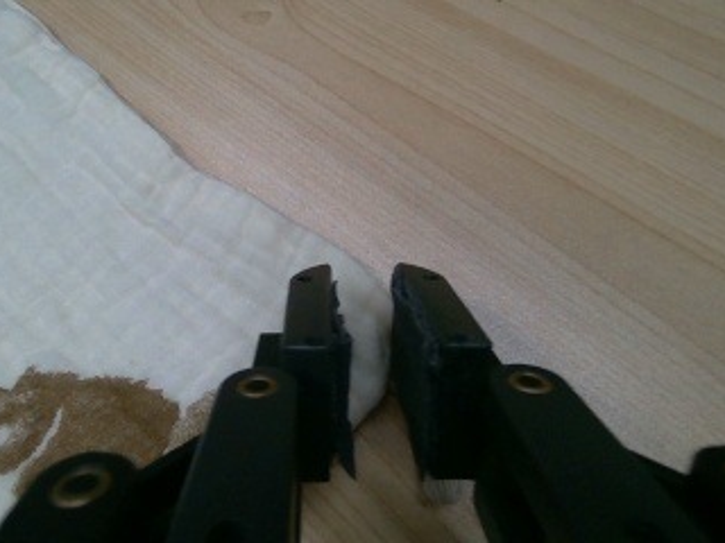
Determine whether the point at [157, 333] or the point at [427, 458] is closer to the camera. the point at [427, 458]
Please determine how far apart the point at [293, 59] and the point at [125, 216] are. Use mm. It comes to 70 mm.
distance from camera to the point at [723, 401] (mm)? It's 114 mm away.
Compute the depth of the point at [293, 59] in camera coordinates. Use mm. I'd say 151 mm.
